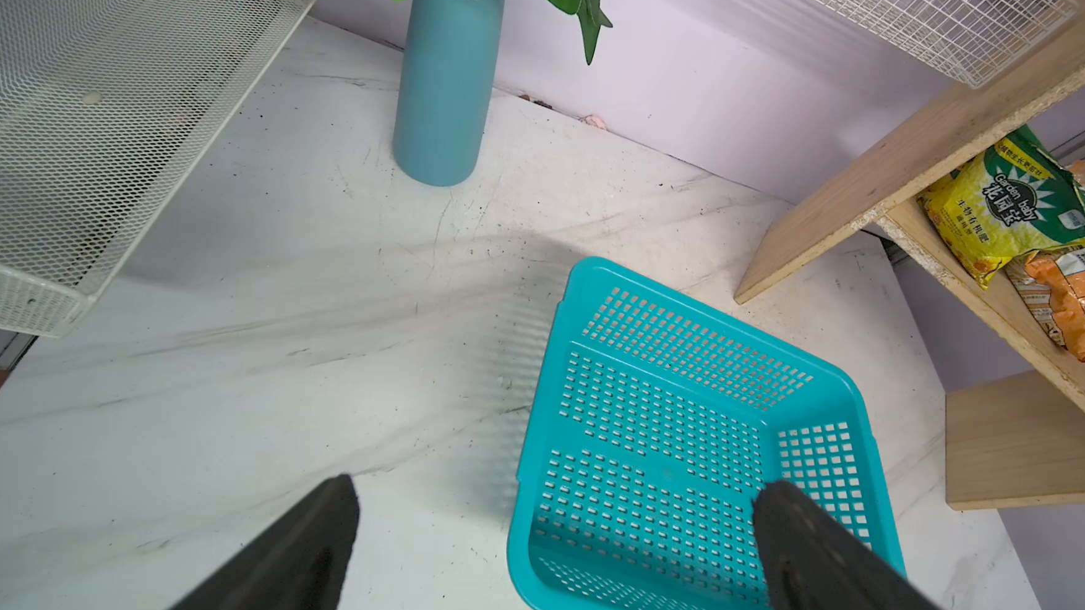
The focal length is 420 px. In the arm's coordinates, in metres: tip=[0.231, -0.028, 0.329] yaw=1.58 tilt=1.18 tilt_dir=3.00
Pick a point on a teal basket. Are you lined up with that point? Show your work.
Teal basket: at (672, 416)
Going straight down, the gripper lands at: (429, 593)
Error right in the picture ≈ 0.236 m
Error up in the picture ≈ 0.154 m
Picture right, in the arm's axes = (cos(yaw), sin(yaw)) = (cos(1.58), sin(1.58)) = (-0.009, 1.000)
Picture up, in the arm's axes = (-sin(yaw), cos(yaw)) = (-1.000, -0.009)
Move = error right × picture right + error up × picture up = 0.236 × (-0.009, 1.000) + 0.154 × (-1.000, -0.009) = (-0.156, 0.235) m
Goal = tip + move = (0.231, -0.028) + (-0.156, 0.235) = (0.075, 0.207) m
Distance to move = √((-0.156)² + 0.235²) = 0.282 m
Lined up (within 0.02 m)? 0.282 ≥ 0.02, so no
